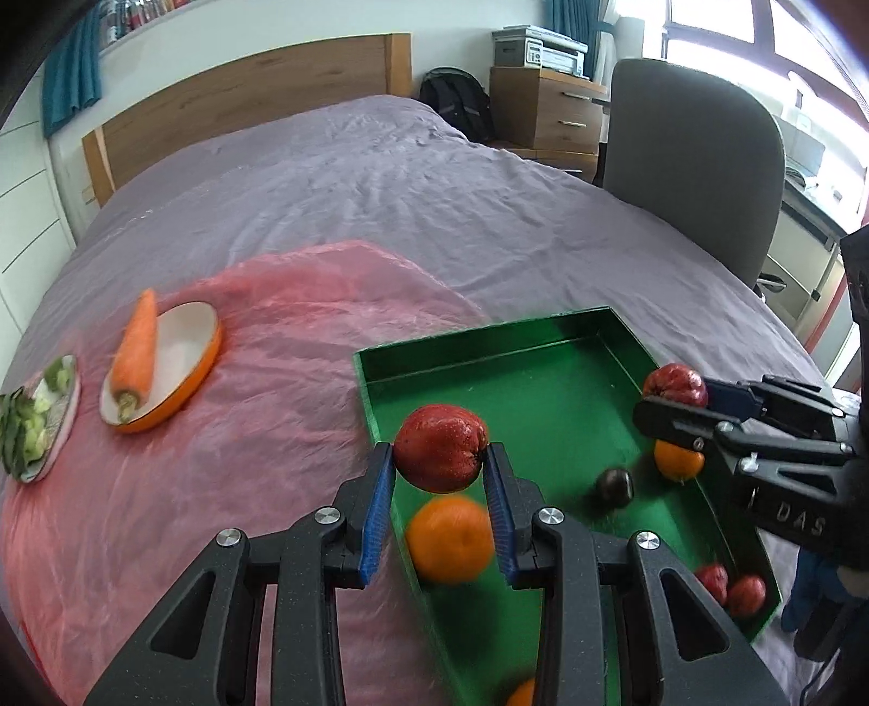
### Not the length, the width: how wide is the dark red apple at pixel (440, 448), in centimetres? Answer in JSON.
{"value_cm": 3.1}

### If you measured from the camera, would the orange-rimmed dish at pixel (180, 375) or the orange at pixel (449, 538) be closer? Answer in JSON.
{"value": "orange"}

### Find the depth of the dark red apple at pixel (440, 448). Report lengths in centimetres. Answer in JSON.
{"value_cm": 10.7}

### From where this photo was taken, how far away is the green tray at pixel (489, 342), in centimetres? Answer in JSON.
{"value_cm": 24.9}

